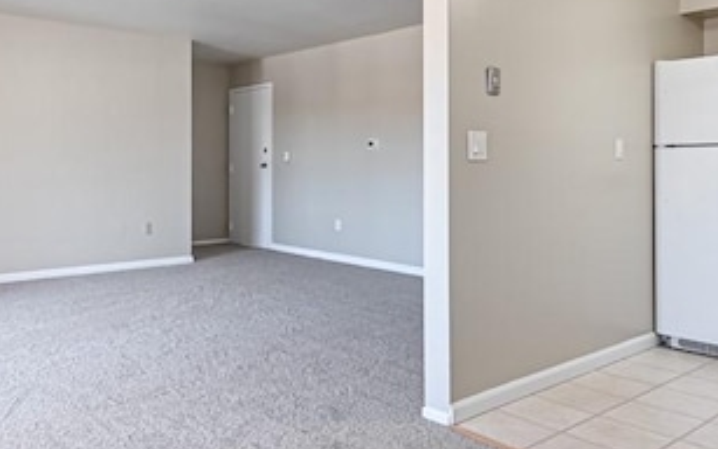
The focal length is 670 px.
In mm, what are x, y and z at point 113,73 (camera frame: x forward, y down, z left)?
(6114, -1460, 2377)

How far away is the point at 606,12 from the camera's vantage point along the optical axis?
147 inches

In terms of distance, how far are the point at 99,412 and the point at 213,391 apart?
536 mm

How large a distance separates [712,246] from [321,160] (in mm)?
4212

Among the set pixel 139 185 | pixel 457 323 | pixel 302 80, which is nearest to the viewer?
pixel 457 323

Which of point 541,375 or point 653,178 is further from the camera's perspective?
point 653,178

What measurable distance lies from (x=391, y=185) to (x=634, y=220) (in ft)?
9.92

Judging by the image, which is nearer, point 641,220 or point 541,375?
point 541,375

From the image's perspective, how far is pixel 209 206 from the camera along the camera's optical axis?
8.37 m

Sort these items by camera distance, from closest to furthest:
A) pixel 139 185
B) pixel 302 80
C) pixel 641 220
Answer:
pixel 641 220 < pixel 139 185 < pixel 302 80

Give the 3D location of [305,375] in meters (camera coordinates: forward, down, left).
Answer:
(3.32, 0.74, 0.28)

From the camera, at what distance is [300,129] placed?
764 centimetres

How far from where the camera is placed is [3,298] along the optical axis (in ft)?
15.6

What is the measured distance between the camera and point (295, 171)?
25.2 feet

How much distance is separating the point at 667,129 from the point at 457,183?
72.5 inches

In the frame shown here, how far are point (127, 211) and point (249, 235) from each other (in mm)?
2200

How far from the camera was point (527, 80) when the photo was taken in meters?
3.21

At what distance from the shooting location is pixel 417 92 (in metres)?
6.55

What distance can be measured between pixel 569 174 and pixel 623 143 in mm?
585

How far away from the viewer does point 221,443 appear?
245cm

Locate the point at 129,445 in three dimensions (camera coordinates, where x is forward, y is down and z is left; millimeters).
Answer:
(2374, 815, 849)

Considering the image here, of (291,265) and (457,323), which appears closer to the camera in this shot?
(457,323)

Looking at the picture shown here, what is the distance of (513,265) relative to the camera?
10.4 ft
